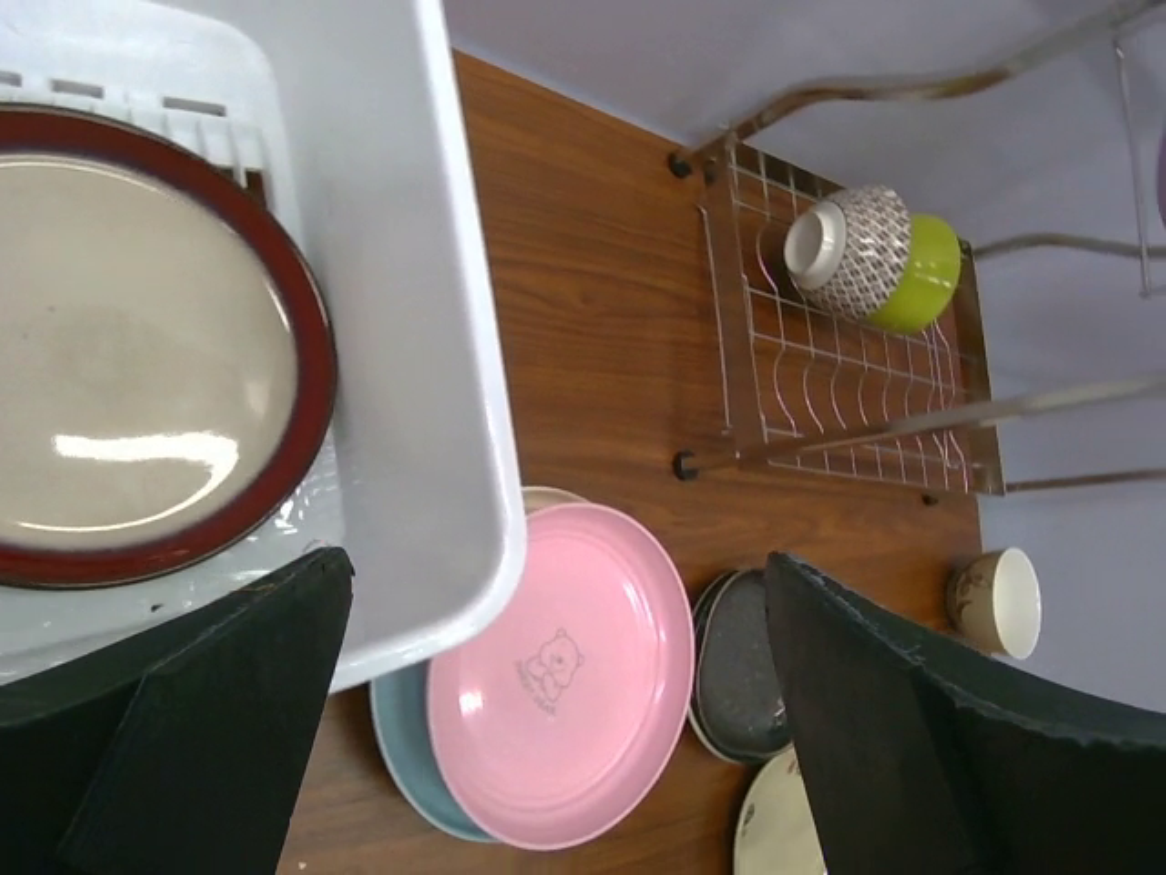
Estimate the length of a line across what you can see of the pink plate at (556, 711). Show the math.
True size ≈ 19.6 cm
Edges: (475, 821), (660, 549)
Size in the image = sqrt((660 - 475)^2 + (821 - 549)^2) = 329 px
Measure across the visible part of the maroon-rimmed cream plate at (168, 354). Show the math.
True size ≈ 19.5 cm
Edges: (168, 143), (168, 571)
Size in the image = 571 - 143 = 428 px
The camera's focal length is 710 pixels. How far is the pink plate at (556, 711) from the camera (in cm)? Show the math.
Distance = focal length * true size / size in the image = 710 * 19.6 / 329 = 42.3 cm
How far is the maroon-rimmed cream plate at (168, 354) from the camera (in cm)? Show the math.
Distance = focal length * true size / size in the image = 710 * 19.5 / 428 = 32.3 cm
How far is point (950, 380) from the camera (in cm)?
77.3
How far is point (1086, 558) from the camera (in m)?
0.817
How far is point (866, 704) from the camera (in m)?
0.094
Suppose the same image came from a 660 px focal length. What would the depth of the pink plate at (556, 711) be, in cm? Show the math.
Distance = focal length * true size / size in the image = 660 * 19.6 / 329 = 39.3 cm
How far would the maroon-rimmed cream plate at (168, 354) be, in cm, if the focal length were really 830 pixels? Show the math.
Distance = focal length * true size / size in the image = 830 * 19.5 / 428 = 37.8 cm
